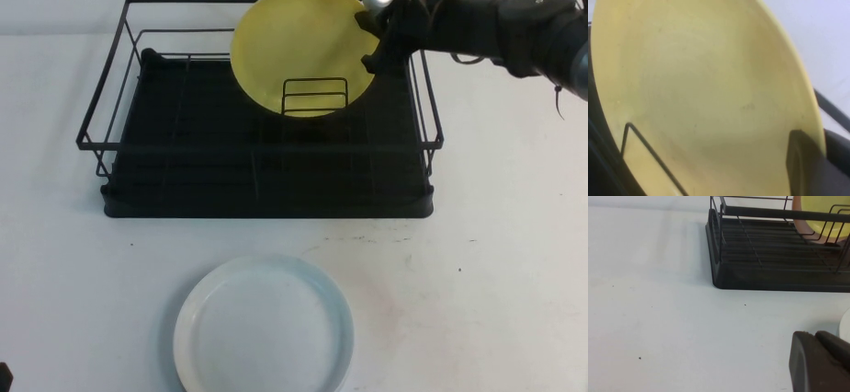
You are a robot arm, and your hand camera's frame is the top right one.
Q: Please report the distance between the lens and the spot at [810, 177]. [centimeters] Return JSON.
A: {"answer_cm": 7.5}
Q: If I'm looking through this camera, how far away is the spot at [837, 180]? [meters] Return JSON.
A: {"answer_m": 0.072}
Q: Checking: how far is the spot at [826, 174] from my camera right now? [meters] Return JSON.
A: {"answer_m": 0.076}
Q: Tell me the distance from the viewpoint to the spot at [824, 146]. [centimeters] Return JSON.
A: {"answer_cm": 9.7}
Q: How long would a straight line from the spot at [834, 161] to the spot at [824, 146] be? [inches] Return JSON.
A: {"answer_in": 0.5}
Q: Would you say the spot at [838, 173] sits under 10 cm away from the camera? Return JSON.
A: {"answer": true}
